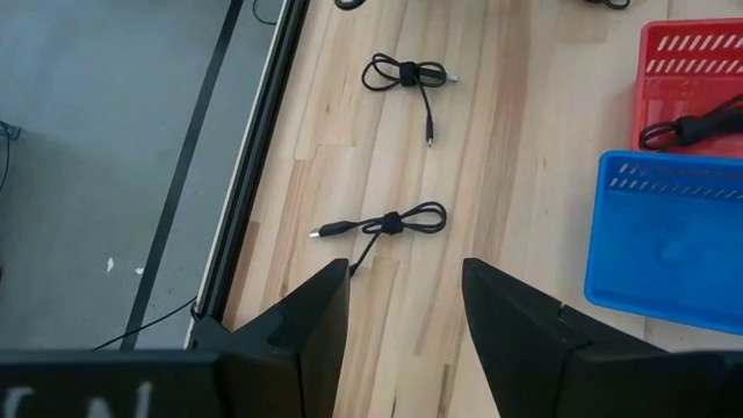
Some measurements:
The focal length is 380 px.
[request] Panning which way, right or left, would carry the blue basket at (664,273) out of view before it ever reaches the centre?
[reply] left
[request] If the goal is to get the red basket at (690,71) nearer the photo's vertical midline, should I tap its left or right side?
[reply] right
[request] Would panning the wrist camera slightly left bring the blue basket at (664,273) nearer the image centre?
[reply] no
